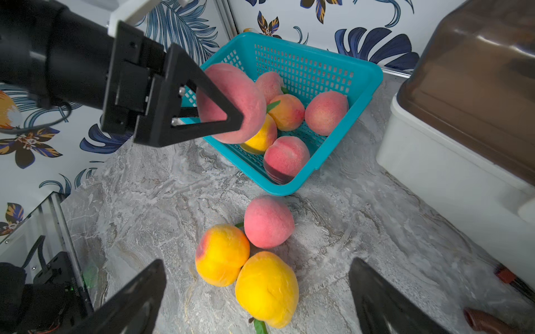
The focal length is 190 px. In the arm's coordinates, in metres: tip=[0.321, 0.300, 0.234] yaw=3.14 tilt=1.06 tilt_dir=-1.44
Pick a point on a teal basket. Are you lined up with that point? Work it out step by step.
Teal basket: pixel (370, 75)
Going straight down, the gripper lands at: (290, 284)
Offset right in the picture ≈ 0.156 m
Offset up in the picture ≈ 0.264 m
Picture right, in the arm's axes = (cos(yaw), sin(yaw)) = (cos(3.14), sin(3.14)) = (-1.000, 0.002)
Picture up, in the arm's axes = (-sin(yaw), cos(yaw)) = (-0.002, -1.000)
Move = offset right × picture right + offset up × picture up = 0.156 × (-1.000, 0.002) + 0.264 × (-0.002, -1.000) = (-0.157, -0.264) m
Goal = tip + move = (0.321, 0.300) + (-0.157, -0.264) = (0.164, 0.036) m
Length of the move = √((-0.157)² + (-0.264)²) = 0.307 m
Lined up (within 0.02 m)? 0.307 ≥ 0.02, so no
